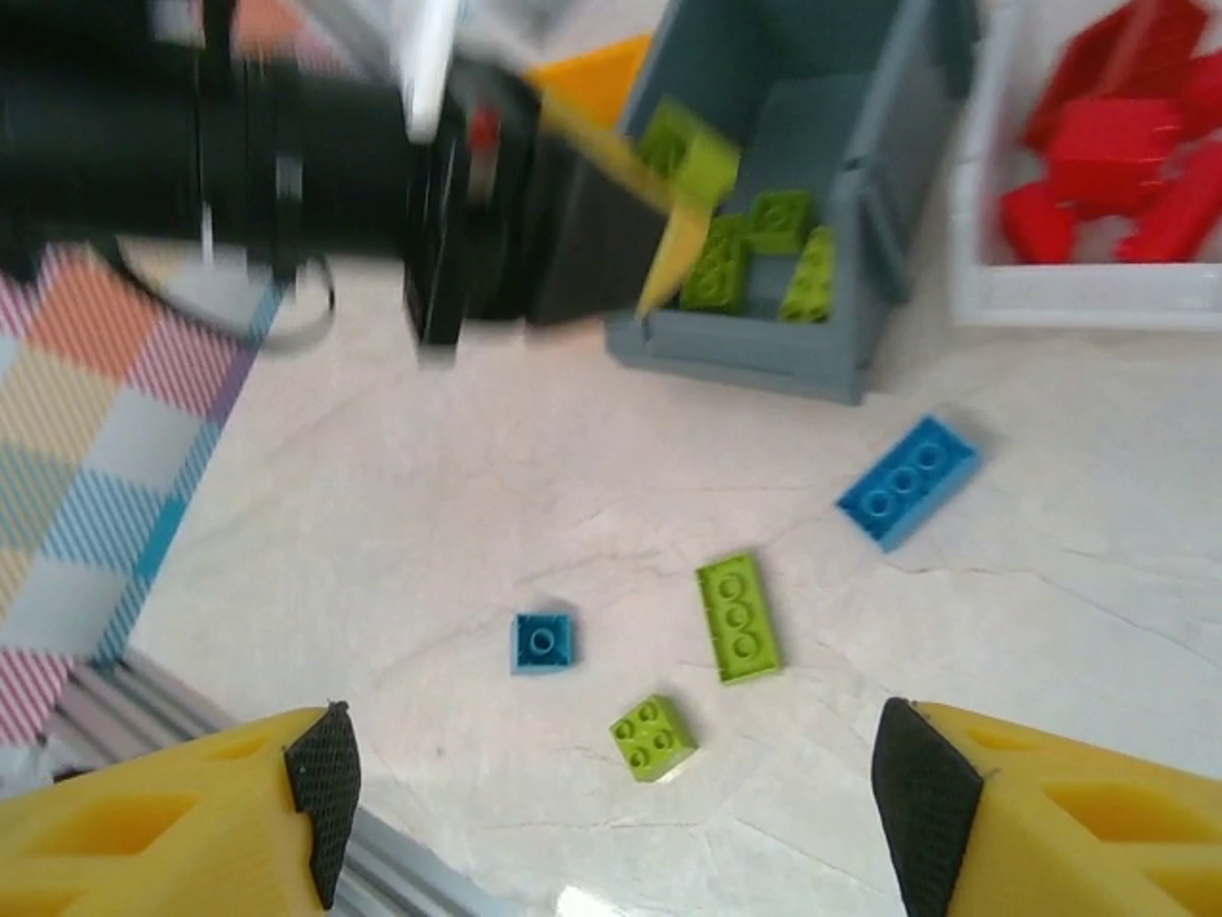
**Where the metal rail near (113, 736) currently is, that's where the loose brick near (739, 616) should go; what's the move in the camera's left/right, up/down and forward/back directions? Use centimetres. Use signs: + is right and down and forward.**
-50.0, +16.0, +25.9

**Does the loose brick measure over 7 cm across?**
no

